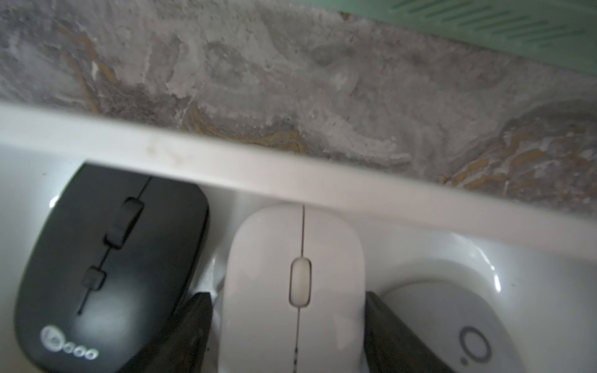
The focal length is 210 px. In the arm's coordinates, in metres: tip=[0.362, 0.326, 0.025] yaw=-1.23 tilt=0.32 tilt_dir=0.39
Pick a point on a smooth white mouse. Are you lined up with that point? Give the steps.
Smooth white mouse: at (293, 323)
Spot straight below the gripper: (298, 304)
Offset right in the picture ≈ -0.002 m
Offset up in the picture ≈ 0.008 m (as if seen from straight overhead; perspective puts the point's pixel below the landing spot)
Picture right, in the arm's axes = (cos(yaw), sin(yaw)) = (cos(-1.23), sin(-1.23)) = (0.334, -0.942)
Picture up, in the arm's axes = (-sin(yaw), cos(yaw)) = (0.942, 0.334)
Move = offset right * picture right + offset up * picture up = -0.002 * (0.334, -0.942) + 0.008 * (0.942, 0.334) = (0.007, 0.005) m
Goal = tip + move = (0.362, 0.326) + (0.007, 0.005) = (0.369, 0.331) m
Length of the move = sqrt(0.007^2 + 0.005^2) = 0.009 m
Lined up (within 0.02 m)? 0.009 < 0.02, so yes
